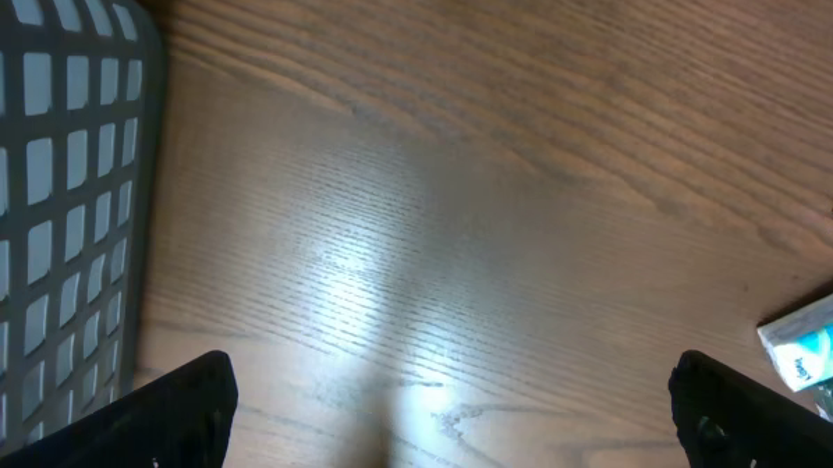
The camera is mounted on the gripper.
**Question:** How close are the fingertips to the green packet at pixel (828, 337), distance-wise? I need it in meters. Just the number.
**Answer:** 0.364

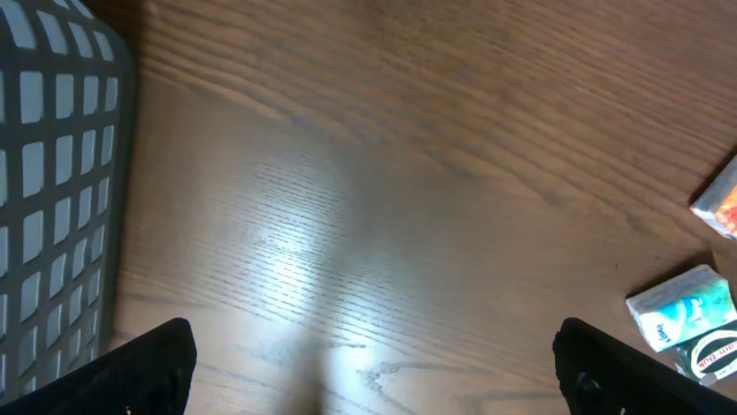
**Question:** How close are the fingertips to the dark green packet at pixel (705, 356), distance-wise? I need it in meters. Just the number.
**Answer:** 0.417

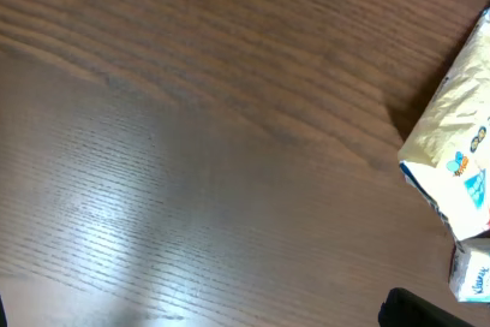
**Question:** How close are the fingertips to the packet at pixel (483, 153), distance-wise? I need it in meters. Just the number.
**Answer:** 0.268

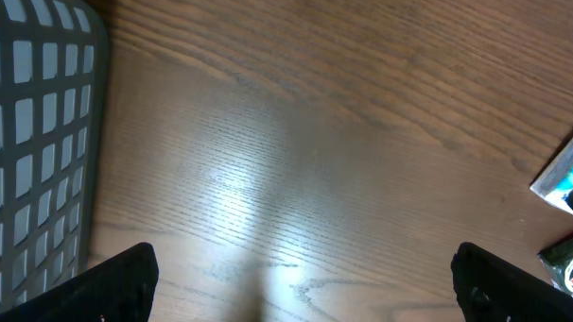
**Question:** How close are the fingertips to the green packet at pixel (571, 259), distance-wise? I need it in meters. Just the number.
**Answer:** 0.402

